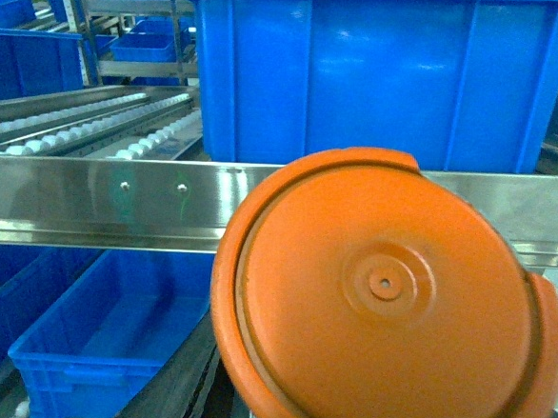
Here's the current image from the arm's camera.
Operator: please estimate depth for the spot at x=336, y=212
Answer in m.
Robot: The depth is 0.066m.
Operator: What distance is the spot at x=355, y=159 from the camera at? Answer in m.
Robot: I'd say 0.069m.
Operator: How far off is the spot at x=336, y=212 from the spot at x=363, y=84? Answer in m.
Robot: Looks like 0.296m.
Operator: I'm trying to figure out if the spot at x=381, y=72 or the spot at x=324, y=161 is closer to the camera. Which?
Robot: It's the spot at x=324, y=161.
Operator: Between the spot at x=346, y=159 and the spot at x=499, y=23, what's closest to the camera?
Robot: Should be the spot at x=346, y=159.
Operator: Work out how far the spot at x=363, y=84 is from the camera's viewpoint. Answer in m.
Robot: I'd say 0.333m.
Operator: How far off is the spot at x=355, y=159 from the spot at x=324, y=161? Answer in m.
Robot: The distance is about 0.006m.
